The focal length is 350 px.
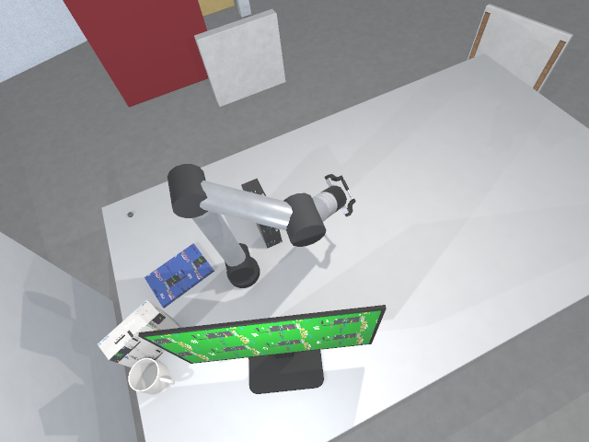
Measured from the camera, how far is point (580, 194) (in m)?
1.262

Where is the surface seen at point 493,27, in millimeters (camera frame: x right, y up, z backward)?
(1016, 988, -1781)

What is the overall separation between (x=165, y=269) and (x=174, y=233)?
156 mm

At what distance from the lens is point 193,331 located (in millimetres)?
710

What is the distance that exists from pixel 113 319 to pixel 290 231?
5.281 feet

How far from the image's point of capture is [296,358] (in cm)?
104.8

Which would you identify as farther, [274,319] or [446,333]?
[446,333]

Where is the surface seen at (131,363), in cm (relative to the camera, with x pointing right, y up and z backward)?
(-46.8, -40.7, -99.9)

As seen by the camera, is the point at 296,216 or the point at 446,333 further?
the point at 446,333

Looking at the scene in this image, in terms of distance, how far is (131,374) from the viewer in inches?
39.67

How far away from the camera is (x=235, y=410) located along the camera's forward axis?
100.0 centimetres

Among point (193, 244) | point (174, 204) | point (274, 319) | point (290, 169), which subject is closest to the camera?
point (274, 319)

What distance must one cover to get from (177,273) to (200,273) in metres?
0.085

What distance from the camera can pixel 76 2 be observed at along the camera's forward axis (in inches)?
88.36

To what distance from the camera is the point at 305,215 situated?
29.98 inches

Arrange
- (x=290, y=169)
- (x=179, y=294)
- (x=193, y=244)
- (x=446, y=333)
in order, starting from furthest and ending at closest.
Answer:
(x=290, y=169) → (x=193, y=244) → (x=179, y=294) → (x=446, y=333)

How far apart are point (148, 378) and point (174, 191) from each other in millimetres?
649

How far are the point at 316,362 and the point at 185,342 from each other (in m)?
0.433

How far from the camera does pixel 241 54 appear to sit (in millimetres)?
2556

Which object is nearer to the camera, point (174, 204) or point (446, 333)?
point (174, 204)

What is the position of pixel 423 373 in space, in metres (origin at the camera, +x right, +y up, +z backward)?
(0.372, -0.438, -1.004)

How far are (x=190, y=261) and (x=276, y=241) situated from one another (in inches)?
12.50

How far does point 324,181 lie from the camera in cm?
140.1
